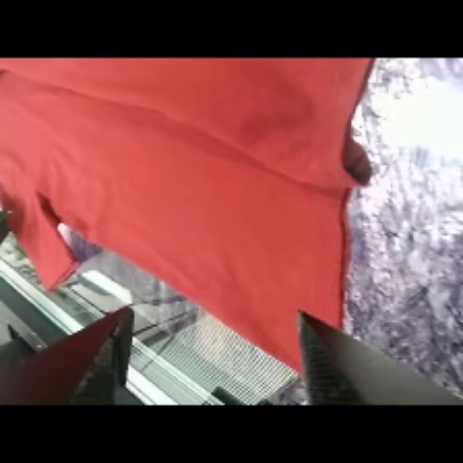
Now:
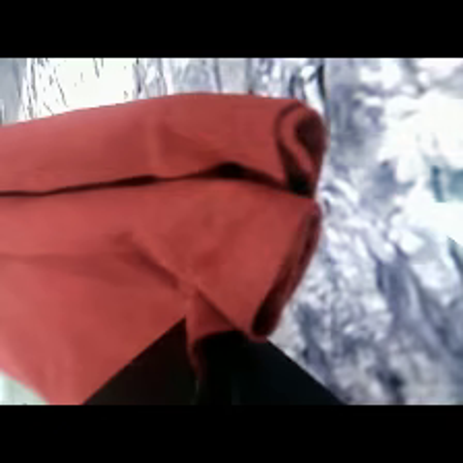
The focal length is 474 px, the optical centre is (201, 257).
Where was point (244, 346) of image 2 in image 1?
on the gripper
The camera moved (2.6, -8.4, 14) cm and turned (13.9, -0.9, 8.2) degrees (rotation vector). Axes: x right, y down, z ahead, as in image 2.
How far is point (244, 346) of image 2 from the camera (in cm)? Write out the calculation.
Same point in image 1: it moves with the camera, so can't triangulate
Depth by eye ≈ 12.4 cm
